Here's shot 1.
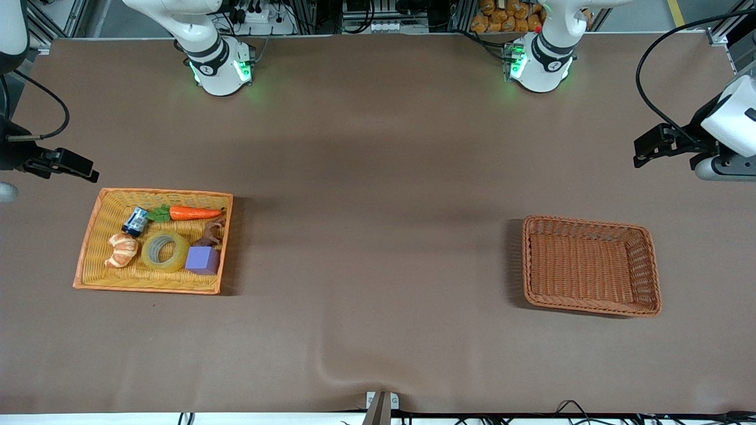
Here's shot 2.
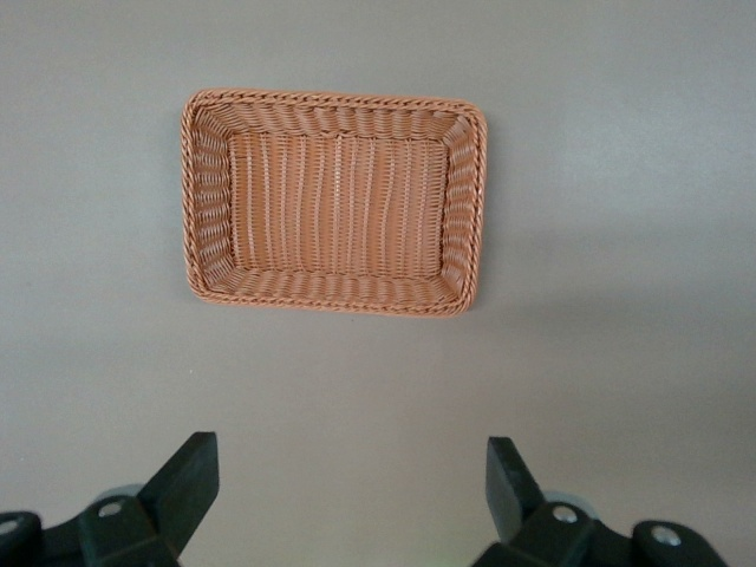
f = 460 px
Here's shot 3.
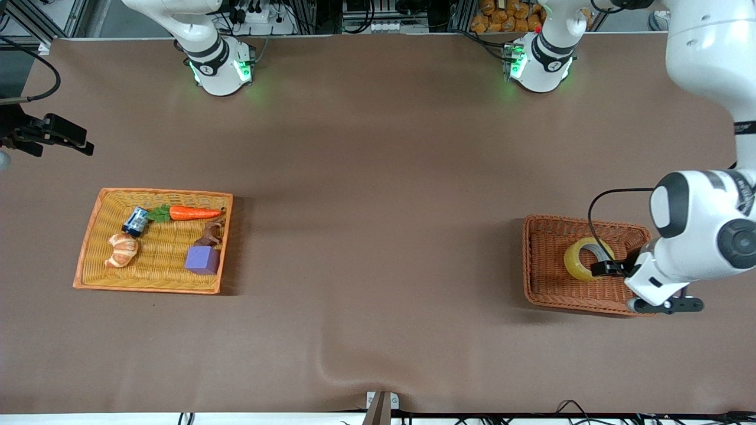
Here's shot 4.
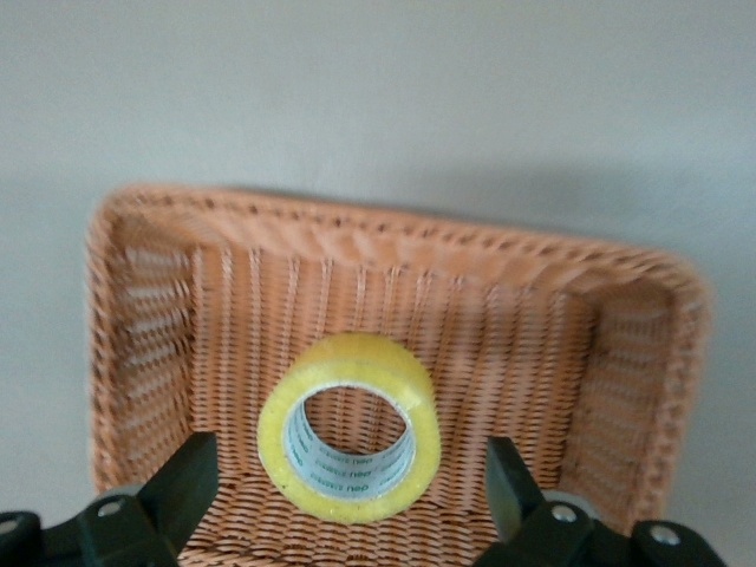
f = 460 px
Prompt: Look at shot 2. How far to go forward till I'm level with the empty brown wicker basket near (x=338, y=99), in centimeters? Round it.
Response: 38cm

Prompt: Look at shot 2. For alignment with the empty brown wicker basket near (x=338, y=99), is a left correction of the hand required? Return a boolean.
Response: true

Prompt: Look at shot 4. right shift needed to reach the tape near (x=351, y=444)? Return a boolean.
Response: false

